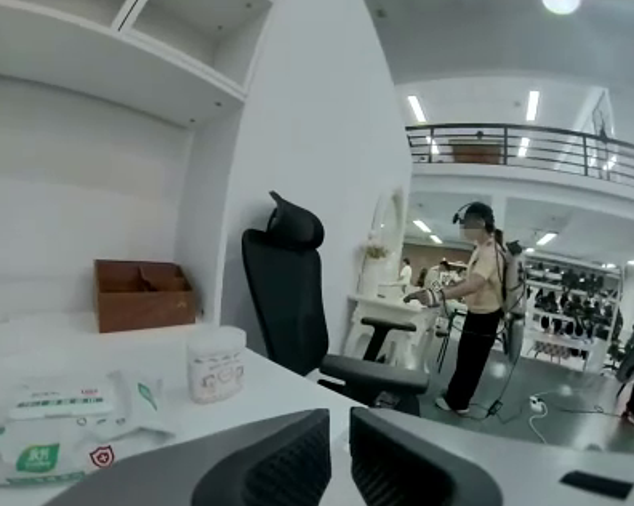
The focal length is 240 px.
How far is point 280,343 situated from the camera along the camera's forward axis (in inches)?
27.30

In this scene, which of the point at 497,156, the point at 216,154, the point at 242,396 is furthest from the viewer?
the point at 497,156

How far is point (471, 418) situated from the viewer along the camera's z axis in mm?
1310

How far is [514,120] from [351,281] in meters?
4.466

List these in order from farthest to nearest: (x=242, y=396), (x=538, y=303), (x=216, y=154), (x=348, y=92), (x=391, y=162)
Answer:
(x=538, y=303)
(x=391, y=162)
(x=348, y=92)
(x=216, y=154)
(x=242, y=396)

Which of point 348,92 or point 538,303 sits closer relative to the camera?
point 348,92

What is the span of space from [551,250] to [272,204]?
5167mm

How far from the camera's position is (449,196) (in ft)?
12.511

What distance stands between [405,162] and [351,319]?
1.526 m

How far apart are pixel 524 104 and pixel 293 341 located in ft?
17.052

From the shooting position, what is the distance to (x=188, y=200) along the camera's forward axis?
59.5 centimetres

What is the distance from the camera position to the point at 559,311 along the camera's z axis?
2.723 m

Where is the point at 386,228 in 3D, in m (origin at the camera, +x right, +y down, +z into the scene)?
(0.539, -0.204, 1.852)

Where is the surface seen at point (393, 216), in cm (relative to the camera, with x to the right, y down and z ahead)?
(62.1, -31.0, 195.1)

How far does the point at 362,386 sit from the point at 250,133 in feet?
2.598

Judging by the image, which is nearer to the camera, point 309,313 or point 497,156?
point 309,313

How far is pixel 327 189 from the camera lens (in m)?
1.145

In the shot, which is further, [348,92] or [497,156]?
[497,156]

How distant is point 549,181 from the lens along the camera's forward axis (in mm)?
2723

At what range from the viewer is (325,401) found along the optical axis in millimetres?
284

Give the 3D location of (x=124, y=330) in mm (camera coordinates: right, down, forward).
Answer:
(-356, 126, 367)

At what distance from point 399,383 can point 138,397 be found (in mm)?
419

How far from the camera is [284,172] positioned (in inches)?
35.59
